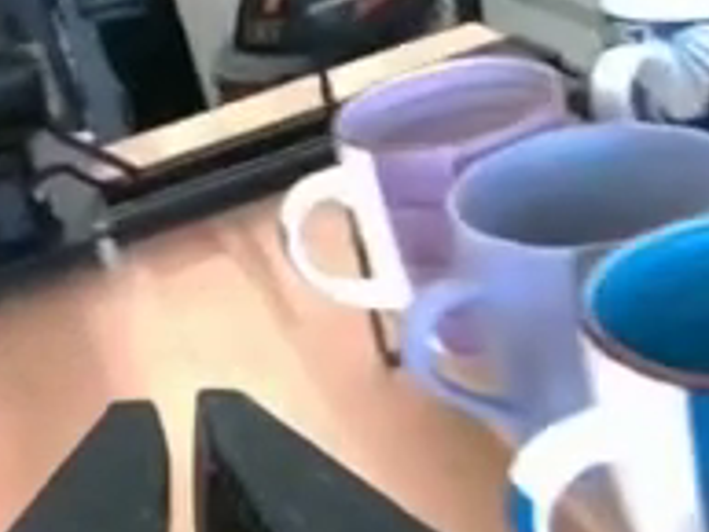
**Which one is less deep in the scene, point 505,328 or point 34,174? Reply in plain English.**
Closer: point 505,328

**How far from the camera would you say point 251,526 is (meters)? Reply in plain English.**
About 0.083 m from the camera.

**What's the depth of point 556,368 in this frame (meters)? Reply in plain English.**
I'd estimate 0.389 m.

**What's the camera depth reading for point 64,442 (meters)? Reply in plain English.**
0.589 m or so.

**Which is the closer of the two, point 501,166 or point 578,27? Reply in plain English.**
Point 501,166.

